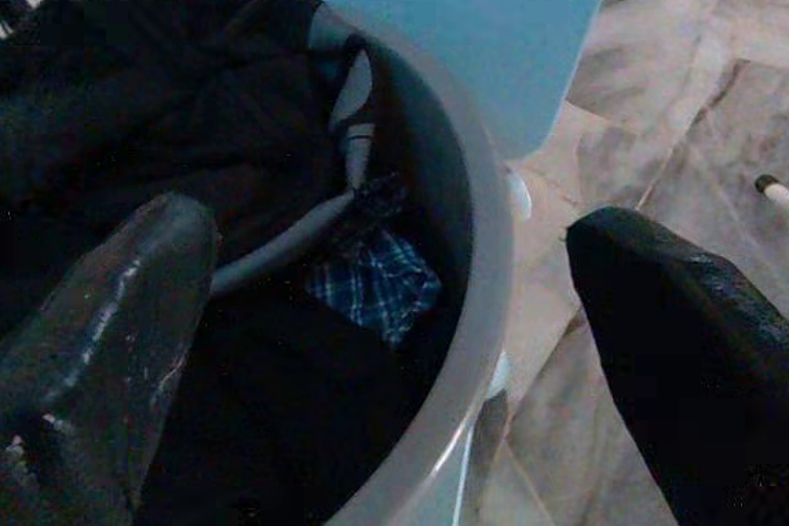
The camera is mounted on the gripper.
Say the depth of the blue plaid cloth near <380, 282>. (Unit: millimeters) 264
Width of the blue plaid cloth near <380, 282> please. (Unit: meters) 0.051
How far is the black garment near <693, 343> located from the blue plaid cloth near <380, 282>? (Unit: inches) 7.8
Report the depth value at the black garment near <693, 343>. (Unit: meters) 0.069
